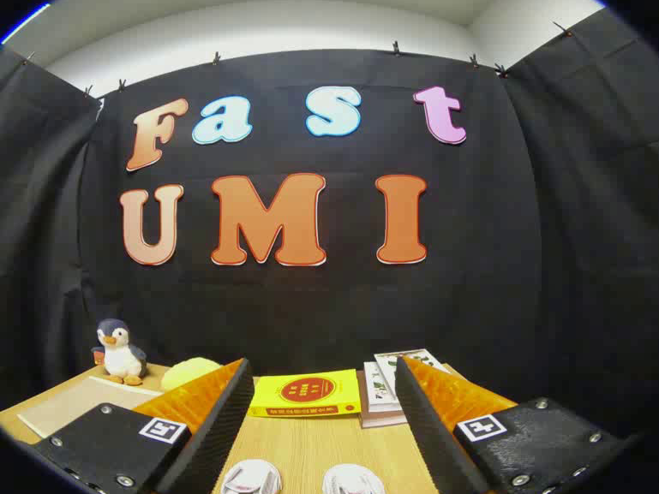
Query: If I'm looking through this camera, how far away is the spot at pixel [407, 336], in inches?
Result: 32 inches
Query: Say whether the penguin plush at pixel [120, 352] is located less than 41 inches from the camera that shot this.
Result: yes
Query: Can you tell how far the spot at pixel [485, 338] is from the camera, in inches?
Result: 31 inches
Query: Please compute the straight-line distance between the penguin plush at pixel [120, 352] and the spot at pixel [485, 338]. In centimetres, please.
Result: 111 centimetres
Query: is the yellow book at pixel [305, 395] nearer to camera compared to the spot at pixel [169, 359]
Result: yes
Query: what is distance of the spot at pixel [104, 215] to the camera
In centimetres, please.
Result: 82 centimetres
